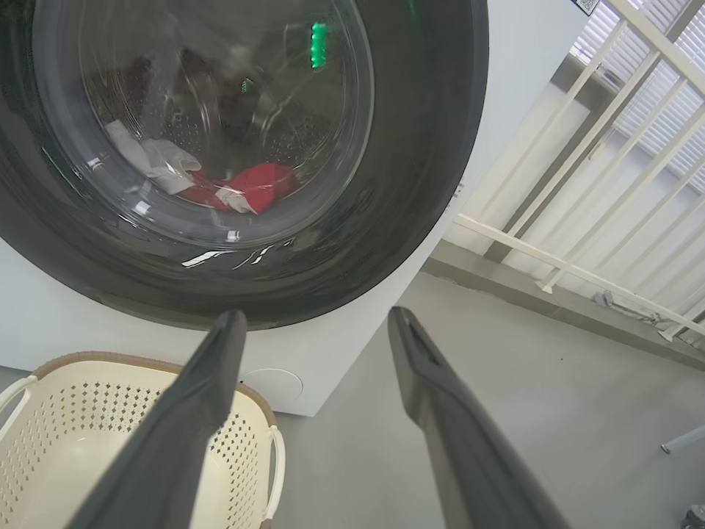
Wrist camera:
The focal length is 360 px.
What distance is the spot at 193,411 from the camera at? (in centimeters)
approx. 6.9 cm
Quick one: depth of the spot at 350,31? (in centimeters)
approx. 32.9 cm
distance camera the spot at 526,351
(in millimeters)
approx. 1370 mm
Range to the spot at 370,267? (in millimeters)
approx. 406 mm
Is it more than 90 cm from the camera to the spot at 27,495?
no
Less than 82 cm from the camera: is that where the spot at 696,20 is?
no
